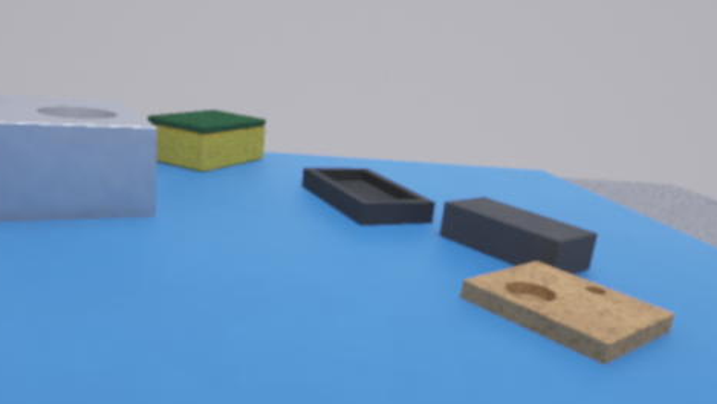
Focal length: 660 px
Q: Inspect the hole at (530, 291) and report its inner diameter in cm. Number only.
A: 2.5
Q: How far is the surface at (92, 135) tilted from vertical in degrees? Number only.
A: 0
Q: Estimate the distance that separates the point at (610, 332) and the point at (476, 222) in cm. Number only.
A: 13.6
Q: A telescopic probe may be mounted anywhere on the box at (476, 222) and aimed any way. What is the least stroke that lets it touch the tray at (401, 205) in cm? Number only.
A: 2.3
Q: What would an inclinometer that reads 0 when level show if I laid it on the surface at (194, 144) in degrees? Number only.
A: 90
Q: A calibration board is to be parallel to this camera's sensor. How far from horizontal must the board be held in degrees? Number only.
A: 76
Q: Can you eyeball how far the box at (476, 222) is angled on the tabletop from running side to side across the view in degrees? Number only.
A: 49
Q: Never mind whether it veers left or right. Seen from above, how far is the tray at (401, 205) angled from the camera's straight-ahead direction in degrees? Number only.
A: 28
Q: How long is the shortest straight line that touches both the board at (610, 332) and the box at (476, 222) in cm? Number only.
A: 0.5
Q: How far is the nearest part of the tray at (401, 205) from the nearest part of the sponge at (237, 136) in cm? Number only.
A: 7.3
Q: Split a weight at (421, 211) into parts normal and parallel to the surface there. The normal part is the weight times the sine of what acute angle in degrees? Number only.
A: 0
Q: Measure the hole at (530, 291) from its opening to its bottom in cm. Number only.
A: 0.6
